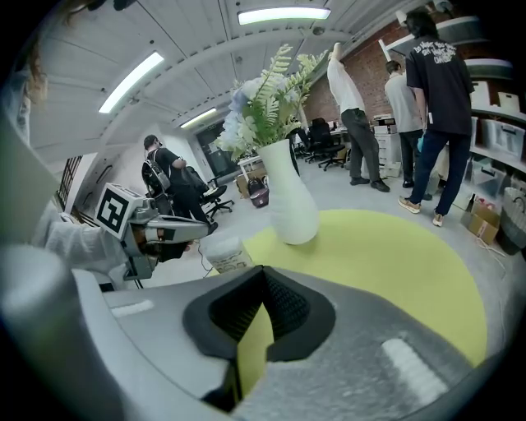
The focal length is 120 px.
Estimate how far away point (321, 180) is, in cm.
212.7
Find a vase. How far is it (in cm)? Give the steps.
Location: (294, 218)
Endpoints: (268, 199), (306, 187)
Apparent size = √((306 - 268)² + (199 - 187)²) = 40 px
Real size ≈ 7.2 cm
Depth = focal length × real size / apparent size = 120 × 7.2 / 40 = 21.6 cm
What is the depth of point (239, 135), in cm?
15.8
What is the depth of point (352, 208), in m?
1.20
